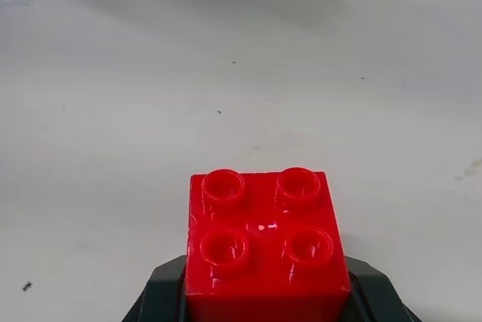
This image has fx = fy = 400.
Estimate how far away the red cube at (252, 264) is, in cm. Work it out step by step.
Actual span ≈ 3.0 cm
Endpoints: (185, 266), (344, 263)
Apparent span = √((344 − 185)² + (266 − 263)²) = 159 px
Distance from the camera = focal length × actual span / apparent span = 400 × 3.0 / 159 = 7.5 cm
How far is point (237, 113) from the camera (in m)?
0.140
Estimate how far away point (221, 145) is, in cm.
13.3
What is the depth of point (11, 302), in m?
0.105
